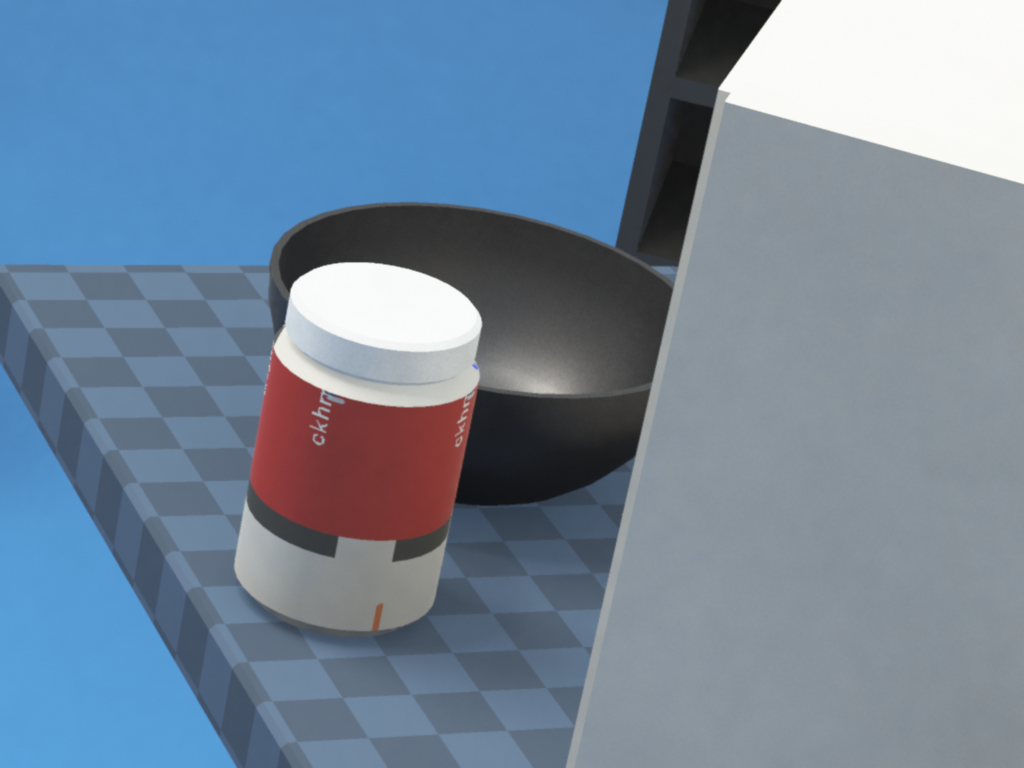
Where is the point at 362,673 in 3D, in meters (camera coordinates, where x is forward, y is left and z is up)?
(1.188, 0.047, -0.092)

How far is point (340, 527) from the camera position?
3.878 ft

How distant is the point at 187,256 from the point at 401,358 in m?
2.050

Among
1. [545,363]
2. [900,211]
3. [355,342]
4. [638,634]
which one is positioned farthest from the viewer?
[545,363]

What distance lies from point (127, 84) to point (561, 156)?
416 mm

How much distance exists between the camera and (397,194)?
3403mm

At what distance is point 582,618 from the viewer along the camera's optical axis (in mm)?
1247

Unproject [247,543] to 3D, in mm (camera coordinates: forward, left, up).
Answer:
(1207, 85, -51)

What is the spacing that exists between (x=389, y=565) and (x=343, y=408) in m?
0.058

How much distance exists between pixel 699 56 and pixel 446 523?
1.769m

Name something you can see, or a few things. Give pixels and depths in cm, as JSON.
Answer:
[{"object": "jar", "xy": [359, 449], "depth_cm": 117.0}]

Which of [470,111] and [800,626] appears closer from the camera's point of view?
[800,626]

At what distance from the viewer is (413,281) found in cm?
120.3

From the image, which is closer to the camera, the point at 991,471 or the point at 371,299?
the point at 991,471

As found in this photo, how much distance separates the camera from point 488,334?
138.0cm

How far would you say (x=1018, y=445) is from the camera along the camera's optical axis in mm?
925

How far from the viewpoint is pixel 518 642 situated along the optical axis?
1.225m

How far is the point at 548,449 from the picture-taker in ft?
4.124
